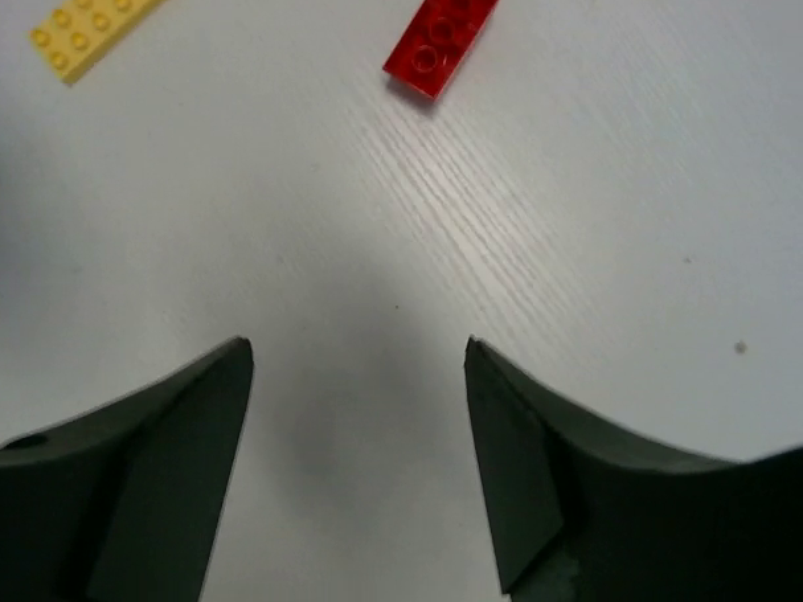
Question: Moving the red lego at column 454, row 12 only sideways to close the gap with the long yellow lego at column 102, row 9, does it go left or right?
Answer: left

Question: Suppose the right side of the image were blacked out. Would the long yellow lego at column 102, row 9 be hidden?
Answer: no

